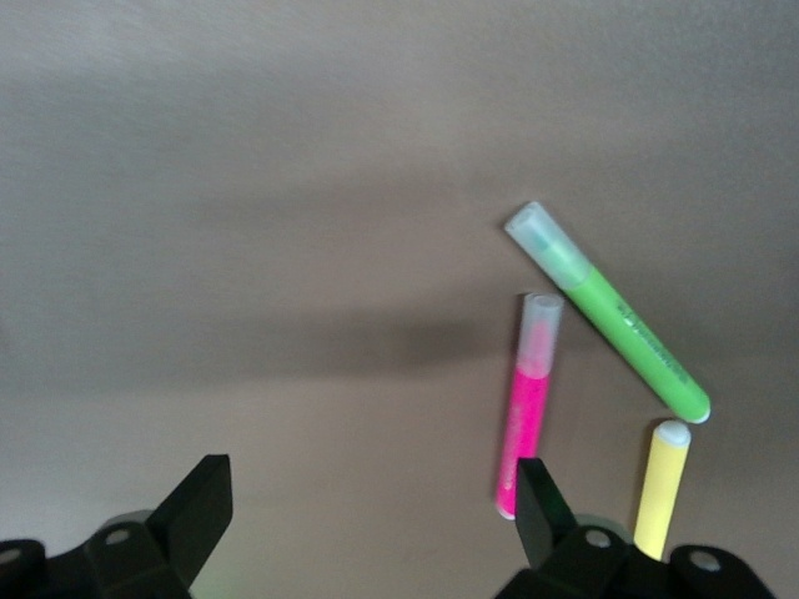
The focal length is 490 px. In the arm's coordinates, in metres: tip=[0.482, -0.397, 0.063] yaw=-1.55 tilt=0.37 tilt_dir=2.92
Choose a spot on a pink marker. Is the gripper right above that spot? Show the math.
Pink marker: at (542, 308)
Spot straight below the gripper: (395, 365)
Gap right in the picture ≈ 0.065 m
Gap up in the picture ≈ 0.036 m
Picture right, in the arm's axes = (cos(yaw), sin(yaw)) = (cos(-1.55), sin(-1.55)) = (0.021, -1.000)
Picture up, in the arm's axes = (-sin(yaw), cos(yaw)) = (1.000, 0.021)
Move = gap right * picture right + gap up * picture up = 0.065 * (0.021, -1.000) + 0.036 * (1.000, 0.021) = (0.037, -0.064) m
Target = tip + move = (0.482, -0.397) + (0.037, -0.064) = (0.519, -0.461) m
Length of the move = sqrt(0.037^2 + (-0.064)^2) = 0.074 m
Lined up (within 0.02 m)? 0.074 >= 0.02, so no
